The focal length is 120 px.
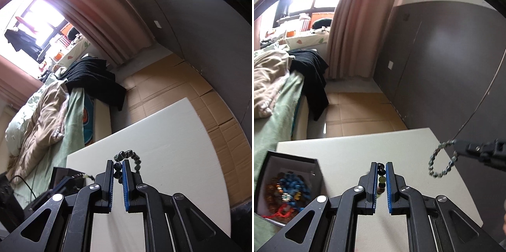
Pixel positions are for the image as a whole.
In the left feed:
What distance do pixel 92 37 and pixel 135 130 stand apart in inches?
53.97

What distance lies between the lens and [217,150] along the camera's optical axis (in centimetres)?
47.9

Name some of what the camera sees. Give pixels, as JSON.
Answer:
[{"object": "bright window", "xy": [37, 21]}, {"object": "dark faceted bracelet", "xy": [131, 155]}]

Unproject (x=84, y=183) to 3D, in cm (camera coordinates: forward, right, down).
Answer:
(29.3, -11.6, 16.3)

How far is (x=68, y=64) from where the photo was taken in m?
1.377

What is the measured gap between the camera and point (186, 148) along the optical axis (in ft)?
0.645

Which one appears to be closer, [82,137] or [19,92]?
[82,137]

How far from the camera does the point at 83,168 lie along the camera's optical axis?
32.4cm

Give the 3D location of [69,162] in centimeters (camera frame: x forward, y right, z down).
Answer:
(37.6, -19.7, 12.8)

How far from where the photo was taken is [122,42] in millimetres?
1202

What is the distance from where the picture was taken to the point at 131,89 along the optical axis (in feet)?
3.675

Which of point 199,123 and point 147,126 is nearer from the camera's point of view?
point 199,123

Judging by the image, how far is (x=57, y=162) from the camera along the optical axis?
421mm

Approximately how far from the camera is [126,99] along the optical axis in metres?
1.091

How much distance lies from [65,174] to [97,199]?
324mm

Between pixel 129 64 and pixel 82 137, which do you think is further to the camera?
pixel 129 64

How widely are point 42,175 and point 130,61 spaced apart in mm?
1541

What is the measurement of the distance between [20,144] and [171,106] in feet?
4.872
